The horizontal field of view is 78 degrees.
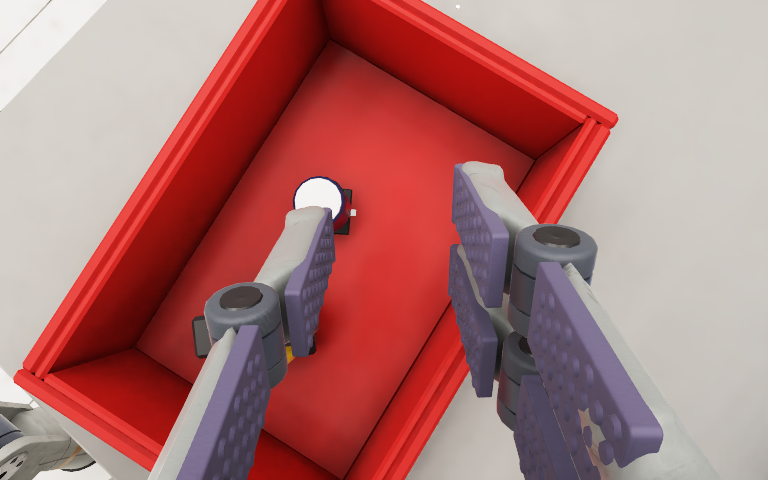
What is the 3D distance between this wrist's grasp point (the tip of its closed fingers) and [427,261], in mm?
98

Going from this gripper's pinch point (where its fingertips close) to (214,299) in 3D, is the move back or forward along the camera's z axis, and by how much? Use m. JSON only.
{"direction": "back", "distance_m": 0.034}

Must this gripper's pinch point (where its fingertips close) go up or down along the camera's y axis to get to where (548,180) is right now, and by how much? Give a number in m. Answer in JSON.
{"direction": "up", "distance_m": 0.028}

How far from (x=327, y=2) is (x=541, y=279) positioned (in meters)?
0.169

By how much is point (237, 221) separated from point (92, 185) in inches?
3.03

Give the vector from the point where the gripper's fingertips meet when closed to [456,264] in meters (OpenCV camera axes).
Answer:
(0.019, 0.001, 0.008)

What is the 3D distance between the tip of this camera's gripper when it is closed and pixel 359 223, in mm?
100

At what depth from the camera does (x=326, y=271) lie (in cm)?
13.1

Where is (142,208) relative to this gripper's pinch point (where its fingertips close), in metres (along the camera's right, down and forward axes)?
(-0.092, -0.017, 0.043)

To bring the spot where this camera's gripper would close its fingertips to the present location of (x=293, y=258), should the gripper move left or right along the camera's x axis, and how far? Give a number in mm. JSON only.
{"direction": "left", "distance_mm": 24}

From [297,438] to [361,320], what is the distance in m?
0.063

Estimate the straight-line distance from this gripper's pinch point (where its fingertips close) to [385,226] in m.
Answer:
0.099

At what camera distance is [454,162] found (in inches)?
9.04

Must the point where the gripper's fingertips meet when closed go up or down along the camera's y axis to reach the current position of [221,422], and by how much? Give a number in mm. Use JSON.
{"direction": "down", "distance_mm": 21}

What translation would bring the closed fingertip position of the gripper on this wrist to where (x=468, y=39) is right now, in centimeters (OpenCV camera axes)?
(2.9, -8.1, 4.6)

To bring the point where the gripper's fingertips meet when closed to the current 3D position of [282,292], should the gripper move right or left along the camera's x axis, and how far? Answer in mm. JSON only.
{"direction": "left", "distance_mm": 26}

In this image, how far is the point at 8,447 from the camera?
1.831ft

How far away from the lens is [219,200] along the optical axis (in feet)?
0.737

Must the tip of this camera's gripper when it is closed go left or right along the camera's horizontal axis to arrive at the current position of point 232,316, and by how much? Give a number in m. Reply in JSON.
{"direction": "left", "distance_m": 0.032}

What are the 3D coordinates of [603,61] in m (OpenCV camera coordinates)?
(0.110, -0.089, 0.236)
